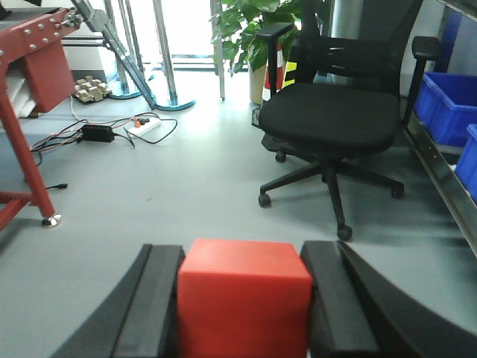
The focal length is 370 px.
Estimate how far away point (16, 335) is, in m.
1.13
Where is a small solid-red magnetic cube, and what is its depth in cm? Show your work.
Position in the image: (244, 291)
Edge pixels: (178, 298), (310, 298)
Span in the image = 310 - 178 = 132 px
Physical span: about 3.2 cm
Depth = focal length * physical span / span in the image = 370 * 3.2 / 132 = 9.0 cm
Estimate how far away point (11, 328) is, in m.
1.15
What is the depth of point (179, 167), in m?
1.89
